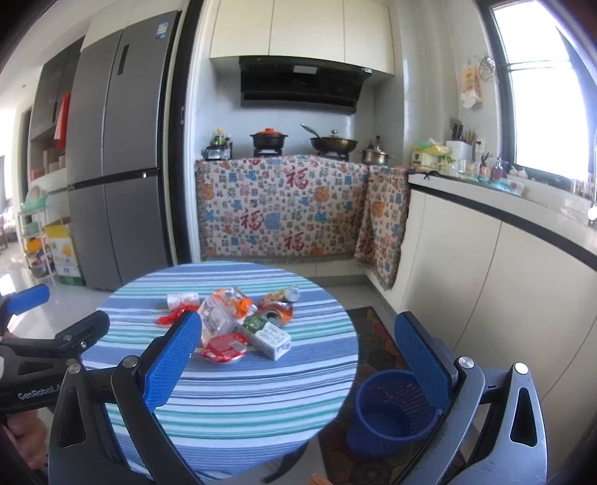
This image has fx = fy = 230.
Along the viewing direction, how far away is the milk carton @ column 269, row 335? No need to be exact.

41 centimeters

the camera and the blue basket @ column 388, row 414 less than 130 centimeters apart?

yes

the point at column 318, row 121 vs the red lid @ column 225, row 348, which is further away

the point at column 318, row 121

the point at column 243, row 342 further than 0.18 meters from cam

yes

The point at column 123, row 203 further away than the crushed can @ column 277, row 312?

yes

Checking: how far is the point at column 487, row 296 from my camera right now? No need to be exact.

50 centimeters

